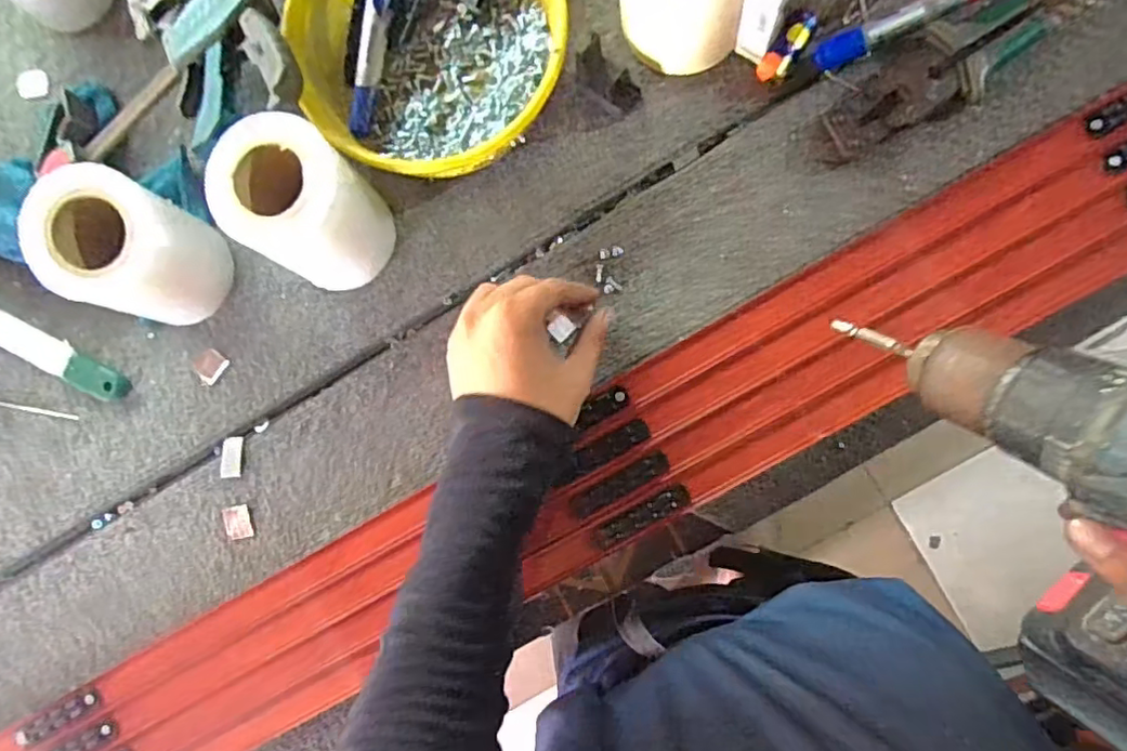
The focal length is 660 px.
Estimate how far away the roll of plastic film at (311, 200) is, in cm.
46.8
